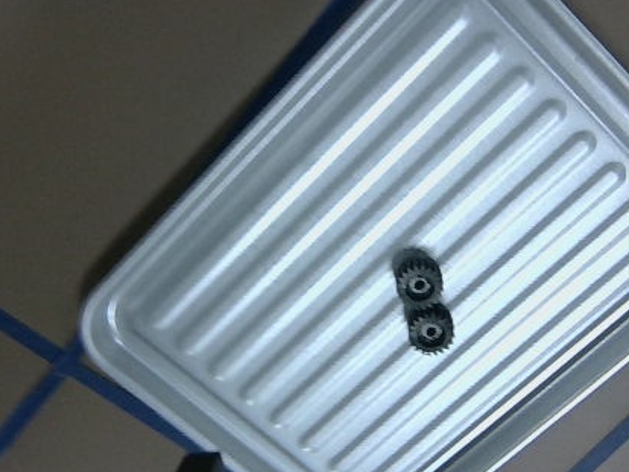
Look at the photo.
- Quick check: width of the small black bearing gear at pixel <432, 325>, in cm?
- 2.1 cm
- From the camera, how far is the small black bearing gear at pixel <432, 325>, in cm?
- 32.5 cm
